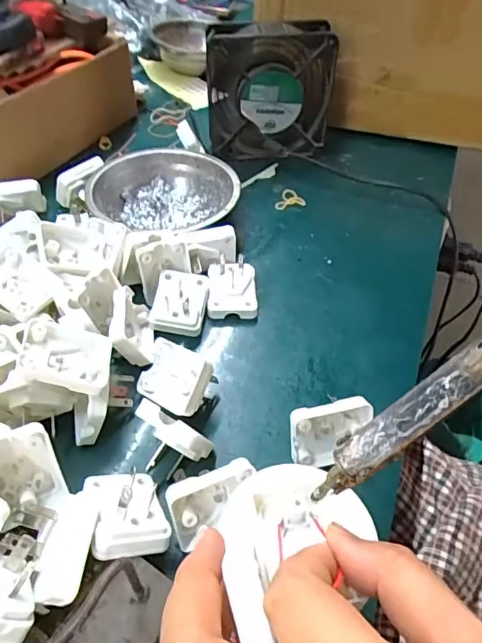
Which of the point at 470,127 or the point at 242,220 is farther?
the point at 470,127

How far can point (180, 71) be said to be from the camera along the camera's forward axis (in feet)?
2.11

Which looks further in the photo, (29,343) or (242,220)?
(242,220)

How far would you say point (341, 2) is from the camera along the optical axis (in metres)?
0.47

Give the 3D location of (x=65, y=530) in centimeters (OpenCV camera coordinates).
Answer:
(-8.3, 9.8, 23.4)

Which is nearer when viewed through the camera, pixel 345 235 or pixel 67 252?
pixel 67 252

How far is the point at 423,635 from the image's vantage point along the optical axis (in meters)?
0.15

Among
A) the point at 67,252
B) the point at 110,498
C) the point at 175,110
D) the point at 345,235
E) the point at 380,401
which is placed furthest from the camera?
the point at 175,110

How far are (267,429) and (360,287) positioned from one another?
0.15 m

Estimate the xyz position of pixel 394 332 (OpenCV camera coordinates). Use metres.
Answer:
(0.114, 0.008, 0.369)

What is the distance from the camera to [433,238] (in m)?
0.45

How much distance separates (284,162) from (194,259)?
19.3 cm

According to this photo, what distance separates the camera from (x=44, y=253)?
0.34 metres

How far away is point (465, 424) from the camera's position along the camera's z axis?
2.624 ft

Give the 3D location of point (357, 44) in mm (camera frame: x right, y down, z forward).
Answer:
(116, -277, 497)

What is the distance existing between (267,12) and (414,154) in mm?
218

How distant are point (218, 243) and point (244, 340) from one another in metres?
0.08

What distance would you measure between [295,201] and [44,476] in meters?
0.33

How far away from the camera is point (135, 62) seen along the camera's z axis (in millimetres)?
655

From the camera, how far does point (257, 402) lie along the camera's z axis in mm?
327

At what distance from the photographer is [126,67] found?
1.729ft

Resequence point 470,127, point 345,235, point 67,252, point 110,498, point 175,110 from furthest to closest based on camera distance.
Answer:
point 175,110, point 470,127, point 345,235, point 67,252, point 110,498

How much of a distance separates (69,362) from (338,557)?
182 millimetres
